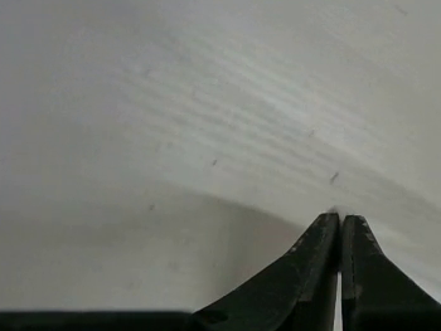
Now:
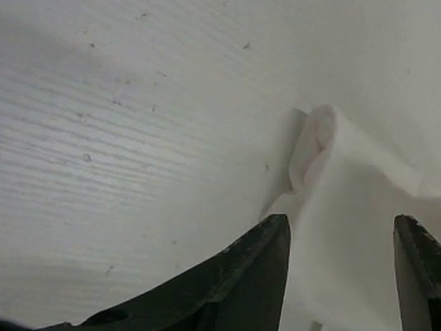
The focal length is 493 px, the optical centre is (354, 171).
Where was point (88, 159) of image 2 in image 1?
hidden
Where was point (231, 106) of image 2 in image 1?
hidden
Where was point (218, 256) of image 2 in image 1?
on the gripper
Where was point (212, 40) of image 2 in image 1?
[294, 175]
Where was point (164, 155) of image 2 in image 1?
hidden
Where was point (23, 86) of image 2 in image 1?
[75, 259]
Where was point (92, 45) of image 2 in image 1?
[154, 204]
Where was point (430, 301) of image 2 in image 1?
on the gripper
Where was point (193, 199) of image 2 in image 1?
out of view
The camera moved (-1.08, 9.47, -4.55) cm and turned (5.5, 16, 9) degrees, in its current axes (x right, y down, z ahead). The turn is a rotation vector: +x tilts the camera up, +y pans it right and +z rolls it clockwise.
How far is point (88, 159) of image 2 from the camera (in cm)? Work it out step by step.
Same point in image 1: hidden, so can't triangulate
Depth ≈ 19.3 cm
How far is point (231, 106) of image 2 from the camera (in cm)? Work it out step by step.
Same point in image 1: hidden, so can't triangulate
Depth ≈ 24.6 cm
